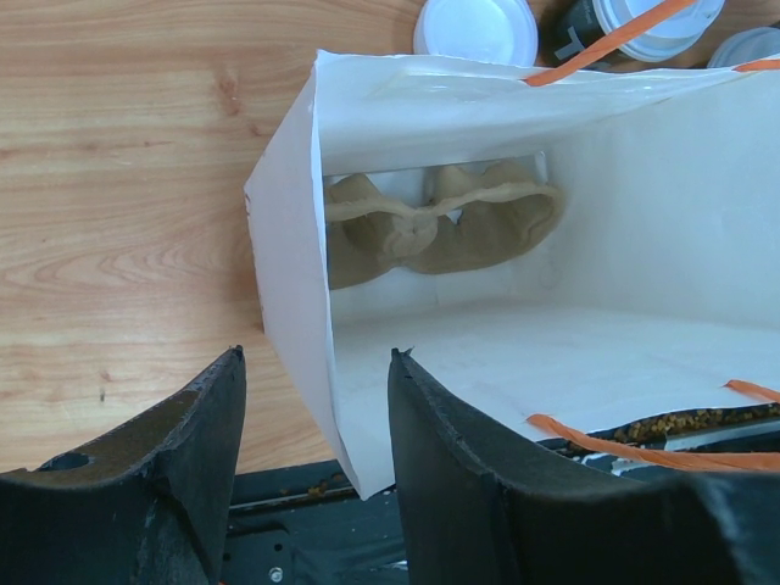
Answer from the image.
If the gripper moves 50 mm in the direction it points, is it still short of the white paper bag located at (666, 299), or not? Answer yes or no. yes
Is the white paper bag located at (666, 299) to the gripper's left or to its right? right
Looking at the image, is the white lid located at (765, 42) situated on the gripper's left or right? right
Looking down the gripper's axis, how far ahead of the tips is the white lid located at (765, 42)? 27.5 cm
